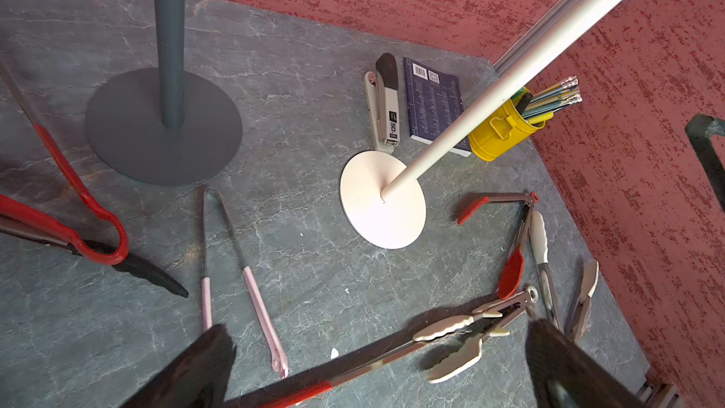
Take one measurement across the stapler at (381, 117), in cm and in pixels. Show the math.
True size ≈ 14.4 cm
Endpoints: (380, 57), (383, 151)
Size in pixels = √((383 - 380)² + (151 - 57)²) = 94 px
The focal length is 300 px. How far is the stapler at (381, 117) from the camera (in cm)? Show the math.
Distance from the camera = focal length × true size / size in pixels = 300 × 14.4 / 94 = 46.0 cm
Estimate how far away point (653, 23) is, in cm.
58.5
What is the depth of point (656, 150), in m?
0.587
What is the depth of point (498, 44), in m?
0.766
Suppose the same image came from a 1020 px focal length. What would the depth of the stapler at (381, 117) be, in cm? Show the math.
Distance from the camera = focal length × true size / size in pixels = 1020 × 14.4 / 94 = 156.3 cm
